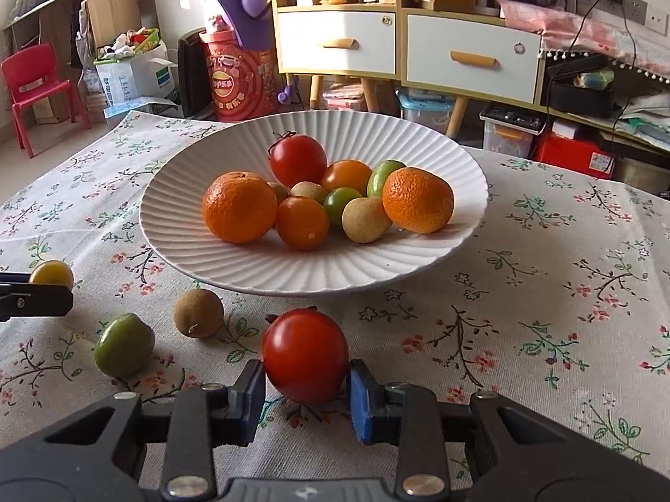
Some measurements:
If this photo is mirrored horizontally, which side of the red tomato at 306,356 will the green fruit at 124,347 be on, left or right?
Answer: Right.
Sharing only one half of the picture, left or right, which half would mostly show the floral cloth at 589,301?
Answer: Right.
Seen from the camera, does reaching the red tomato at 306,356 from its left put the hand between the green fruit at 124,347 and the red tomato at 306,356?
Answer: Yes.
